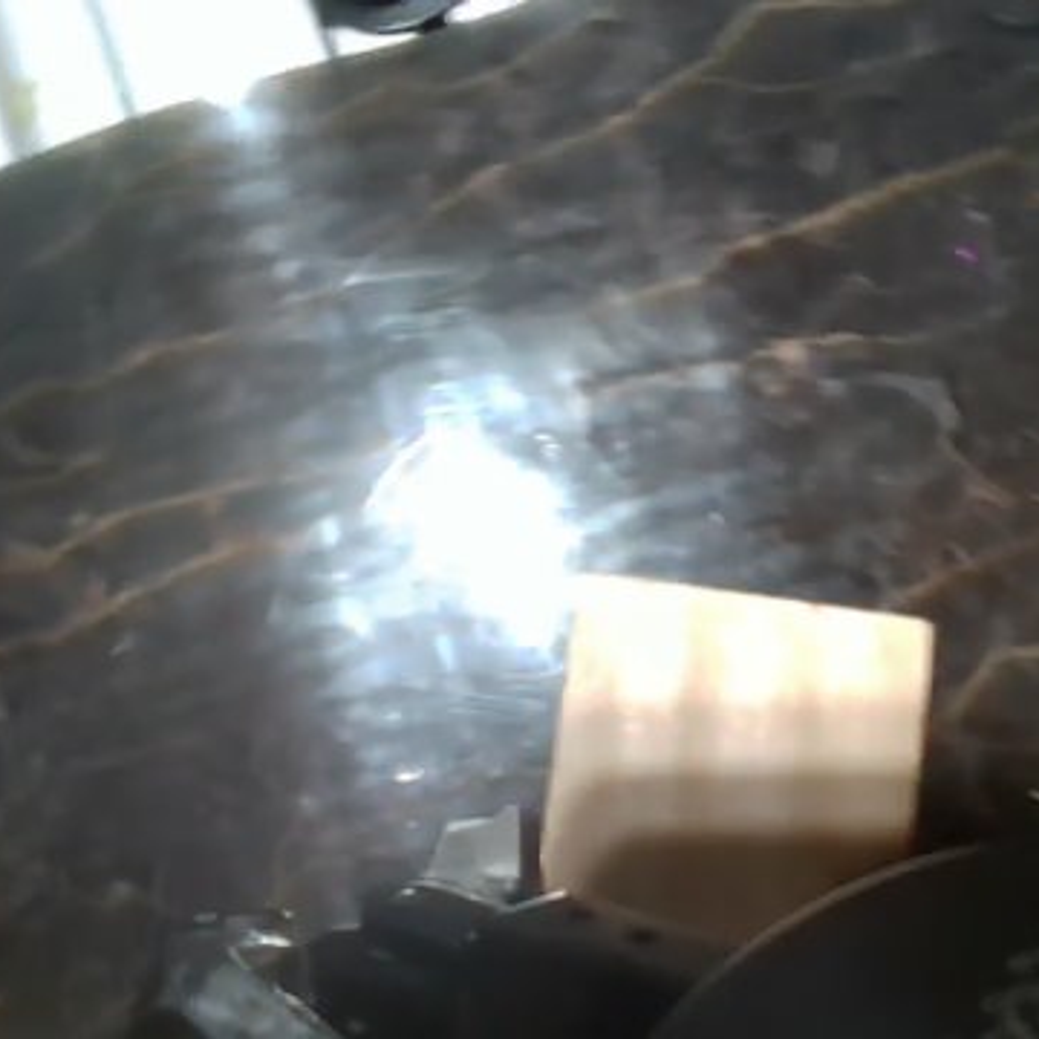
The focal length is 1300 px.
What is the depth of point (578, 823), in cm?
20.9
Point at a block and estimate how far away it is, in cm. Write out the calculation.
Pixel: (743, 696)
Endpoints: (555, 742), (915, 791)
Span in the image = √((915 - 555)² + (791 - 742)²) = 363 px
Physical span ≈ 5.8 cm
Distance = focal length × physical span / span in the image = 1300 × 5.8 / 363 = 20.8 cm
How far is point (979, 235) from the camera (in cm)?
28.0
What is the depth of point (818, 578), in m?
0.27
